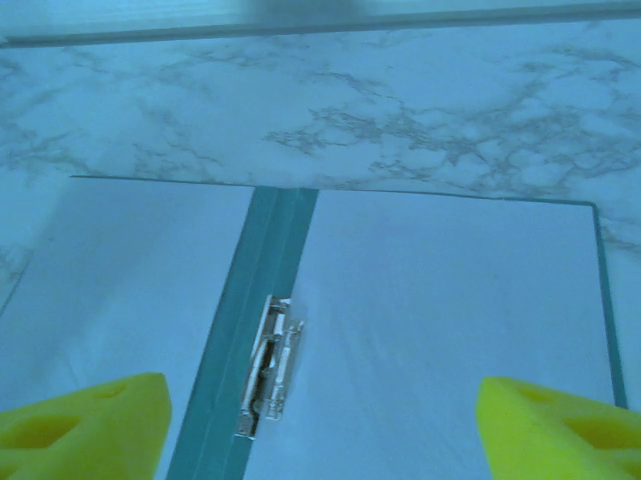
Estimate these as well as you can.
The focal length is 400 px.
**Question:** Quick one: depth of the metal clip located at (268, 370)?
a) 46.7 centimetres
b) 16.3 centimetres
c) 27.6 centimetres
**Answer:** c)

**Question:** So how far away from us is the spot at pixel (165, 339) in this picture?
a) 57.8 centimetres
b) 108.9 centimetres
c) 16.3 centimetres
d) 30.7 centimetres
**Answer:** d)

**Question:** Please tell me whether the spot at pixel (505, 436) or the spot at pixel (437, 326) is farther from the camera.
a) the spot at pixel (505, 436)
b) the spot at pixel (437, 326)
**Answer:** b)

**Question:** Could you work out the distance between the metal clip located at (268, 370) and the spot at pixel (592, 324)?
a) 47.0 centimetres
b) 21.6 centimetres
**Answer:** b)

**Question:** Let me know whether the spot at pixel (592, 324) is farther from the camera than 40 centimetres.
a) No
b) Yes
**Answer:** a)

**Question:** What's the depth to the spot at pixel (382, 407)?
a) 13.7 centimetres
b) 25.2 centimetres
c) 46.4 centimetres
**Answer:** b)

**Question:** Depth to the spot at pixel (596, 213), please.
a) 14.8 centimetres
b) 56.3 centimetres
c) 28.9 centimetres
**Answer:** c)

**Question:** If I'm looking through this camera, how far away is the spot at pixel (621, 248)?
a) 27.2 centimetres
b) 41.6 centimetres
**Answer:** a)

